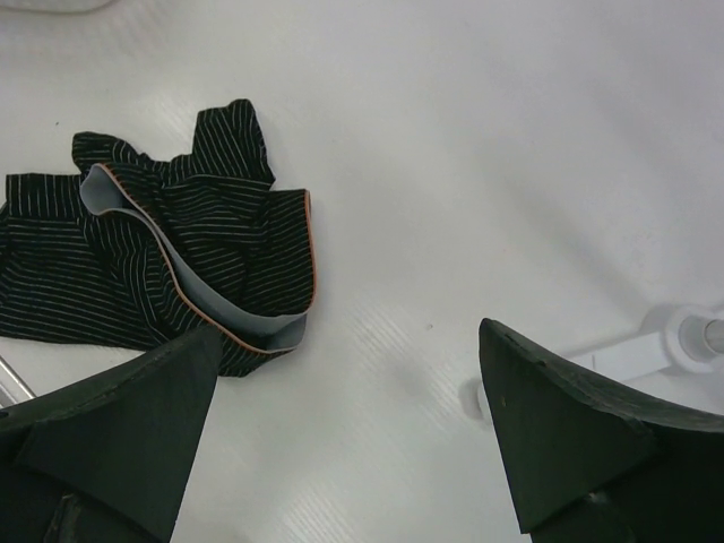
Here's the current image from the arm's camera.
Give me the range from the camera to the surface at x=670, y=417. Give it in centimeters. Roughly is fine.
7cm.
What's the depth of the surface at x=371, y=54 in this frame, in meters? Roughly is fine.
0.38m.
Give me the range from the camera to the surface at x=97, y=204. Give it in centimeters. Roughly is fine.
28cm.
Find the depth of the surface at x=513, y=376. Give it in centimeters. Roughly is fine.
12cm.
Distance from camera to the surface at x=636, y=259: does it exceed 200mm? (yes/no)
Yes.
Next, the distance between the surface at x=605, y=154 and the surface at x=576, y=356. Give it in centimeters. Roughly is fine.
18cm.
